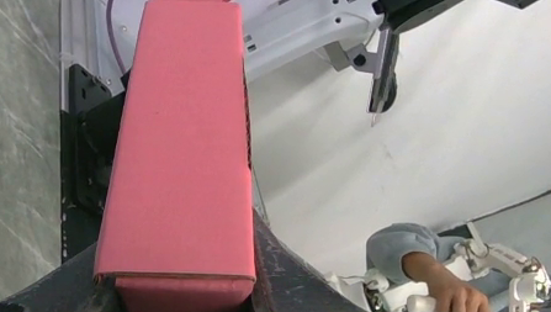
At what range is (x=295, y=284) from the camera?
3.49 inches

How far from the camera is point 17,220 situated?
1.418 feet

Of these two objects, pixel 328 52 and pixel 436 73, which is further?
pixel 436 73

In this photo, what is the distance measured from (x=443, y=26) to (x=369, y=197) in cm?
87.8

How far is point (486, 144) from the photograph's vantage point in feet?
6.46

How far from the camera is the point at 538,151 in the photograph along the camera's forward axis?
84.24 inches

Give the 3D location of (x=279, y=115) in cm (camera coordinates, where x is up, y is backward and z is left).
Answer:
(11.1, -145.2, -0.6)

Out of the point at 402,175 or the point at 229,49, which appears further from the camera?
the point at 402,175

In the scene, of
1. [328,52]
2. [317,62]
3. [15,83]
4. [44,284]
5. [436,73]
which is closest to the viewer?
[44,284]

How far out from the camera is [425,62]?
4.763 ft

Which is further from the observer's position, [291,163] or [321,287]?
[291,163]

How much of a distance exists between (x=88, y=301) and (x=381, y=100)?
2.649 feet

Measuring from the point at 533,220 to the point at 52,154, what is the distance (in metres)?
2.53

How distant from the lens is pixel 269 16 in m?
0.53

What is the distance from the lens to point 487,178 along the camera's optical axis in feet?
7.32

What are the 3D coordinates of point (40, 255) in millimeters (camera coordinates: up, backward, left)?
(-86, -439, 202)

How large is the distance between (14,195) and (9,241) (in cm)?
4.6

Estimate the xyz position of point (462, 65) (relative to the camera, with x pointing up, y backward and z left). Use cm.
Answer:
(24.9, -151.8, -51.1)

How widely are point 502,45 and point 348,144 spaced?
1.680 feet

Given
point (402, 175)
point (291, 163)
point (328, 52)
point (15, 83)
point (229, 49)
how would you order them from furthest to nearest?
1. point (402, 175)
2. point (291, 163)
3. point (328, 52)
4. point (15, 83)
5. point (229, 49)

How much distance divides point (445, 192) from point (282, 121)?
3.441ft

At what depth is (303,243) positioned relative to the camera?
7.481 feet

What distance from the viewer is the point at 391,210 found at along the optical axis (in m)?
2.25
